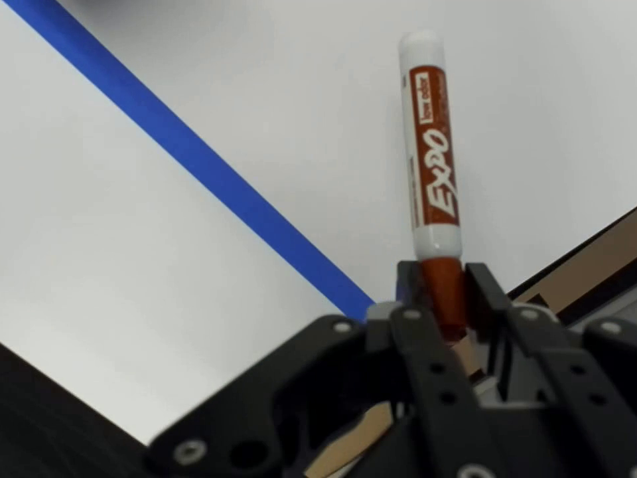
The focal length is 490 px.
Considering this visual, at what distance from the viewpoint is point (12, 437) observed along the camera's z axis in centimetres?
158.1

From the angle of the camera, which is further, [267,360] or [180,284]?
[180,284]

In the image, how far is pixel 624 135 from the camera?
270 millimetres

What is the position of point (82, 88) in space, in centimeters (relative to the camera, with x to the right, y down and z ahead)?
(-14.3, -9.2, 30.9)

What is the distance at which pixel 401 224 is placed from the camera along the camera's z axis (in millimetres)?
314

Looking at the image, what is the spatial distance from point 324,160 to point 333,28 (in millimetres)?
76

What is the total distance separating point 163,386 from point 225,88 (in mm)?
248

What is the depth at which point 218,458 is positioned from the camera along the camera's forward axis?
83 mm

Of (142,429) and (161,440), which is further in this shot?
(142,429)

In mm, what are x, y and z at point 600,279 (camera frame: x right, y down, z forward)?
(705, 100, 1170)

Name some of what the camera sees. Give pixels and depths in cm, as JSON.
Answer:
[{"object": "slim white pen-shaped marker", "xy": [434, 150], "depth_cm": 16.9}, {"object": "flat white worktop", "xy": [123, 232], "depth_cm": 35.0}]

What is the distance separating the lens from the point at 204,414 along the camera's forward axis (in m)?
0.092

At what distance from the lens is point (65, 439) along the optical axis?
155.2 cm

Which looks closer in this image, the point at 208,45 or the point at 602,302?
the point at 208,45

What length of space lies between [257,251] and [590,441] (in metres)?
0.281

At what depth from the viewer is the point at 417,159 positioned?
17.0cm

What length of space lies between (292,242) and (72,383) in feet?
0.777

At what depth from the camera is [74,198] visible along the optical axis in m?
0.344
